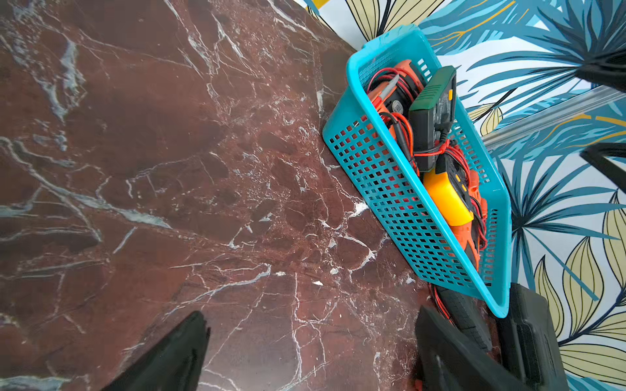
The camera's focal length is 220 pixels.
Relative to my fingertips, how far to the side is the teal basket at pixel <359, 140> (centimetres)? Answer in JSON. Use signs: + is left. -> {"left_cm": -5.7}
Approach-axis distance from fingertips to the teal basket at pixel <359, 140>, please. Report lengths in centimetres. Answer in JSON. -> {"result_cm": 19.8}
